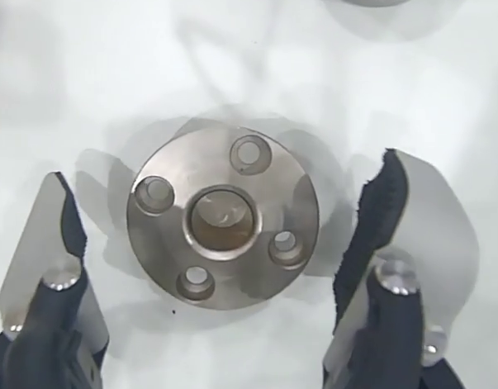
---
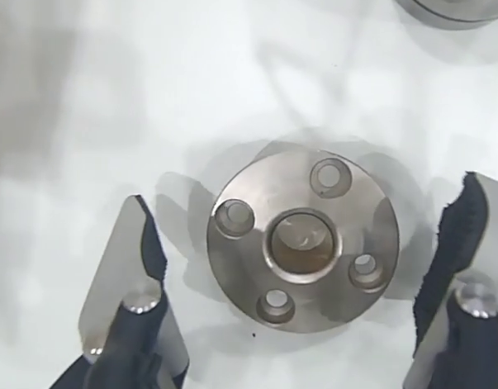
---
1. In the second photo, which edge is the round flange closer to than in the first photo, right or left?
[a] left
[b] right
[b] right
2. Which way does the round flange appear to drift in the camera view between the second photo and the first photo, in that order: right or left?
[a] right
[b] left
[b] left
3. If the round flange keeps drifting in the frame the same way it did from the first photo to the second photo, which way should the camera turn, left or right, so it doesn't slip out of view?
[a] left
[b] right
[b] right
